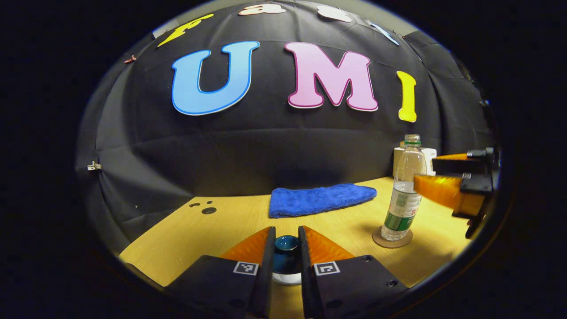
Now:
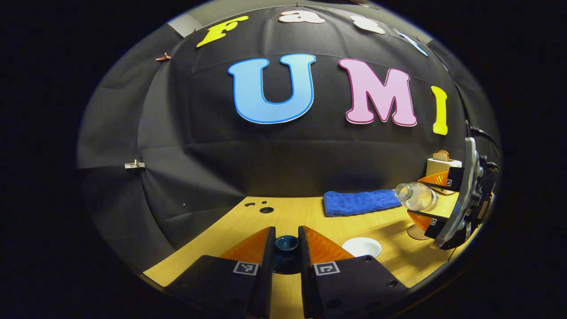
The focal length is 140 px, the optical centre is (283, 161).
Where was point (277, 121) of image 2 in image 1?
[210, 111]
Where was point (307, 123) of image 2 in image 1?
[244, 111]
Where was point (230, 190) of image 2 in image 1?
[176, 190]
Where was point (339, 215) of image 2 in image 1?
[285, 215]
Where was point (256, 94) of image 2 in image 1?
[192, 85]
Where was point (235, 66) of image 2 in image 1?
[179, 60]
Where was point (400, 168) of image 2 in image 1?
[361, 159]
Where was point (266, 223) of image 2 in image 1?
[203, 224]
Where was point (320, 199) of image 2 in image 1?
[268, 197]
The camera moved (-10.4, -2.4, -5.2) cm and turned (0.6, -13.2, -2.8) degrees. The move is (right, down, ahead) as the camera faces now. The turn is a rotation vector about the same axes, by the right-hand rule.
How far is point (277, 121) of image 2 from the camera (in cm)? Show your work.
In image 1: (210, 111)
Lens distortion: too large to triangulate
Depth ~ 45.3 cm
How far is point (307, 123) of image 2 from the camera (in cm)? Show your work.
In image 1: (244, 111)
Lens distortion: too large to triangulate
Depth ~ 46.0 cm
